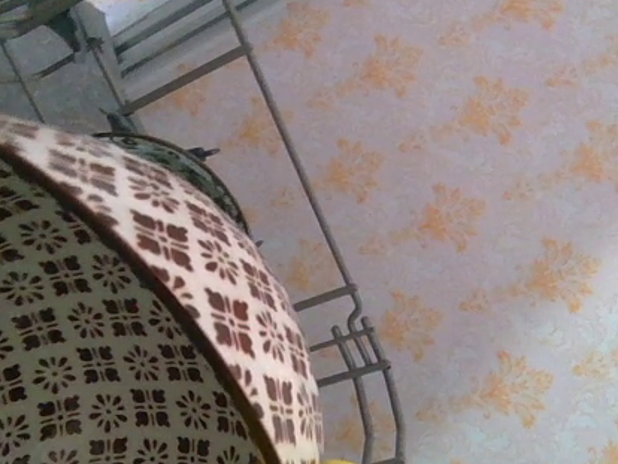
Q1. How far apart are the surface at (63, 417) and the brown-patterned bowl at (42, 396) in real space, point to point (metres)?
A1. They're about 0.007 metres apart.

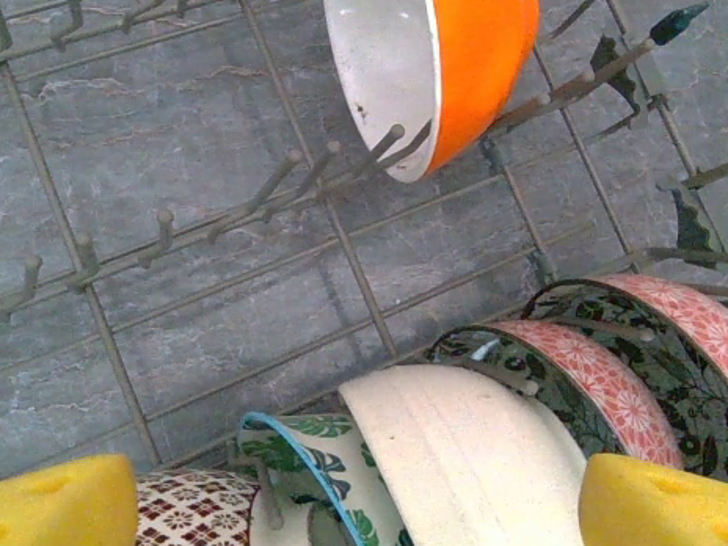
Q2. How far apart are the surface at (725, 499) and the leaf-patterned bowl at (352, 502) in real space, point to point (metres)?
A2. They're about 0.115 metres apart.

